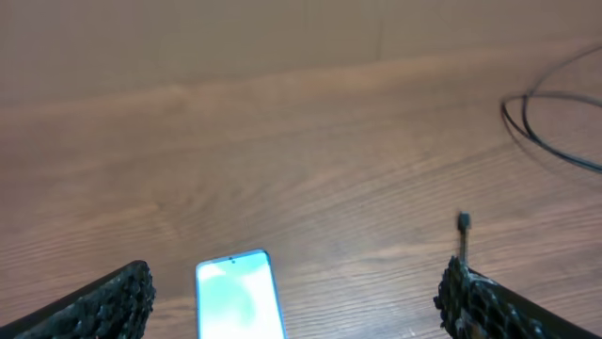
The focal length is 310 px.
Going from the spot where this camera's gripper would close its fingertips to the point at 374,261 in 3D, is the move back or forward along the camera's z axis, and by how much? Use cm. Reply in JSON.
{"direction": "forward", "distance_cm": 22.9}

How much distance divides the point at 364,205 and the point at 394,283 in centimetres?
9.7

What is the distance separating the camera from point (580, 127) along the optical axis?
18.42 inches

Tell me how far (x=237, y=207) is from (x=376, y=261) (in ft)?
0.559

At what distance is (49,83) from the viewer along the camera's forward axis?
19.00 inches

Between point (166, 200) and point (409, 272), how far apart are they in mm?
292

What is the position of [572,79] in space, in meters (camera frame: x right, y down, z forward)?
(0.495, -0.165, 0.553)

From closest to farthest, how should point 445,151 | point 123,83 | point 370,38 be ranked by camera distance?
point 445,151 → point 123,83 → point 370,38

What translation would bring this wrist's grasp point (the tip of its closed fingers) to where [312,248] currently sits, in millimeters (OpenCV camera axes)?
(13, 51, 238)

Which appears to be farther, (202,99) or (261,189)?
(202,99)

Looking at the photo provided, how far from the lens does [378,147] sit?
17.13 inches

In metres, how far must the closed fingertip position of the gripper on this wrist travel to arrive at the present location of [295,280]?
0.229

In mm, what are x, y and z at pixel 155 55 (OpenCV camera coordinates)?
(-237, -186, 493)

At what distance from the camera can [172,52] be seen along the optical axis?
1.625 feet

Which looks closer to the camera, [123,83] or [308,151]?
[308,151]

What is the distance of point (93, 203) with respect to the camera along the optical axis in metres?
0.369

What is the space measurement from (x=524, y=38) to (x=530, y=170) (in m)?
0.404

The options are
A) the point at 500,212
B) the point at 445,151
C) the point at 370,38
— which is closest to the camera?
the point at 500,212

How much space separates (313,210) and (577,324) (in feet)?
0.901

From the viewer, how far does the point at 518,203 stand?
0.373 m

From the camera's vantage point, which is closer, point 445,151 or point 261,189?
point 261,189

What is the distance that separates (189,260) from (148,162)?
16.6 cm

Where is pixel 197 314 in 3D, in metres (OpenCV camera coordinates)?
(-0.099, 0.137, 0.287)

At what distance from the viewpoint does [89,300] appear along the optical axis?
0.069m

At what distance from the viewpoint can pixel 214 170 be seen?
1.329ft

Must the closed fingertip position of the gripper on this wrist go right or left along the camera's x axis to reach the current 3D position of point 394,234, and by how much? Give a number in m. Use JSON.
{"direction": "right", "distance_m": 0.106}

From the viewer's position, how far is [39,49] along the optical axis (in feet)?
1.465
